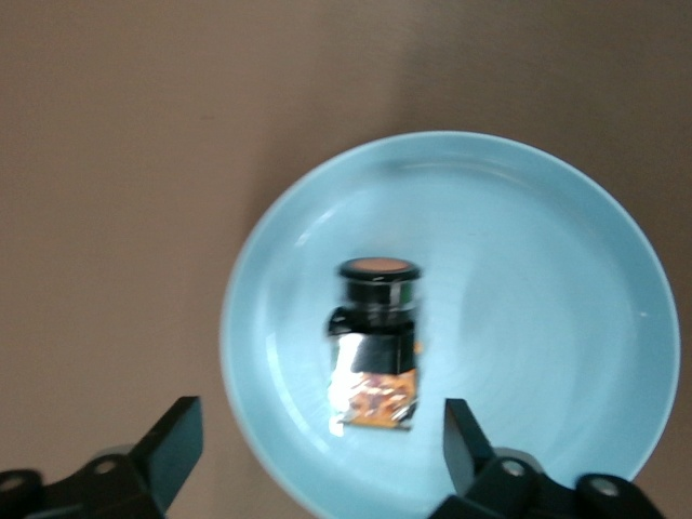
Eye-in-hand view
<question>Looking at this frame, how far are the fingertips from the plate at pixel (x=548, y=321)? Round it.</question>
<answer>Approximately 10 cm.</answer>
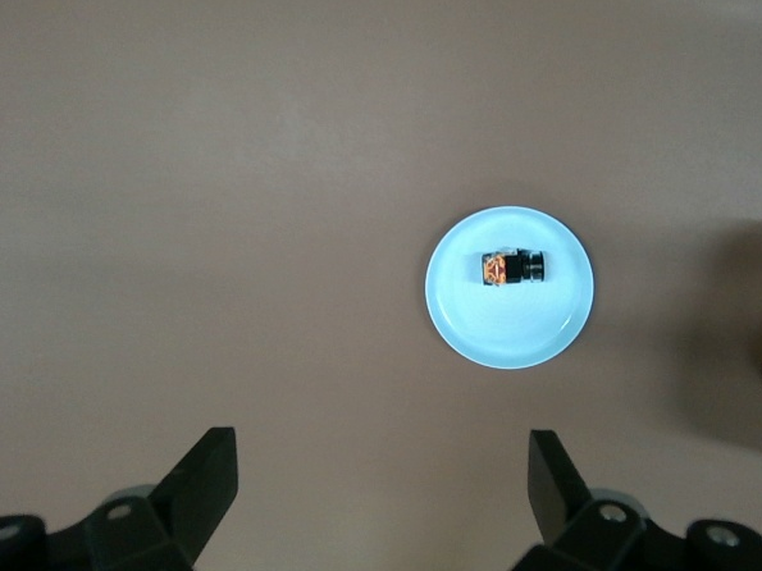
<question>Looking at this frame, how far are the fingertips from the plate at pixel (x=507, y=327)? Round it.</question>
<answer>Approximately 42 cm.</answer>
